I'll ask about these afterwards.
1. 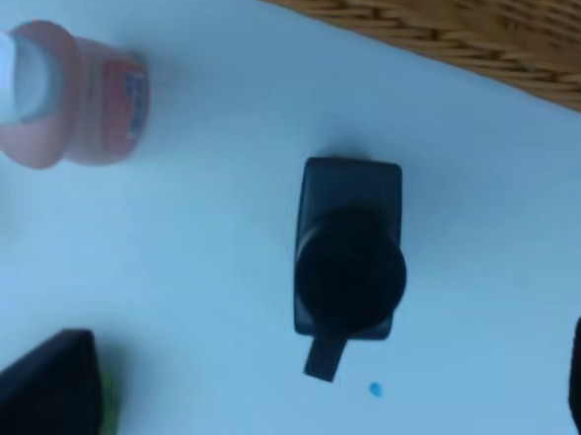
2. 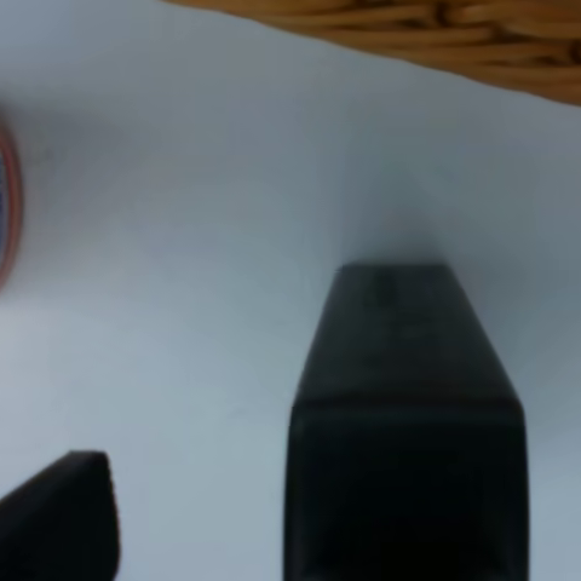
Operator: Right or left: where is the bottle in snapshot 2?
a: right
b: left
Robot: a
